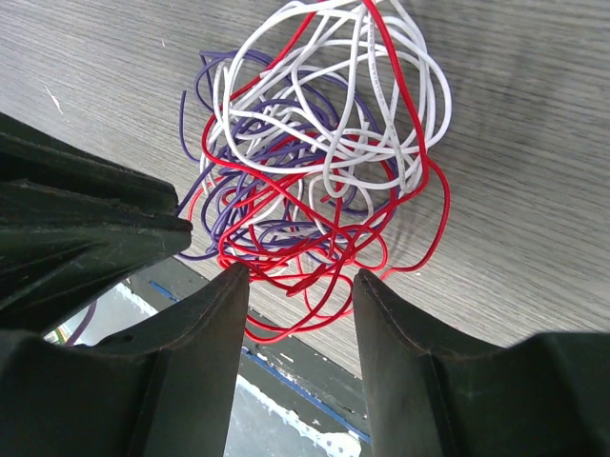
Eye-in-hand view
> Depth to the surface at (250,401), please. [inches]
14.6 inches.
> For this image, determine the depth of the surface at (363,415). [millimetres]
265 millimetres.
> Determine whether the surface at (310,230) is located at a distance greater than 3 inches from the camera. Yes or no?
Yes.
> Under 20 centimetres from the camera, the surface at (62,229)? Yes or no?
Yes.
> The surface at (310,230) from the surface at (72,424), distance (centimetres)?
13.2 centimetres.
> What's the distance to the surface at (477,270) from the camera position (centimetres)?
15.5 centimetres.
